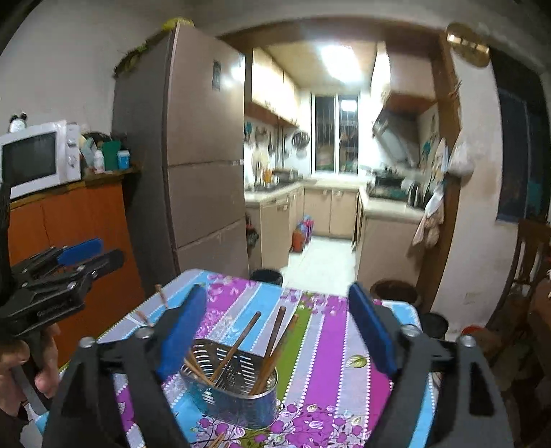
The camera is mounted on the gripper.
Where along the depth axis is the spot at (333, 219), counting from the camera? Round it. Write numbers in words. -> three hundred four centimetres
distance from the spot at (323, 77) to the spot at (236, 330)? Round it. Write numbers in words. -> three hundred twenty-two centimetres
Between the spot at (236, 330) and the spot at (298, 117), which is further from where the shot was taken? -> the spot at (298, 117)
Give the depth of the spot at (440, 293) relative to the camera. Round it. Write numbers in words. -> one hundred twelve centimetres
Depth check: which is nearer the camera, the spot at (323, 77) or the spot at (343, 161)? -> the spot at (323, 77)
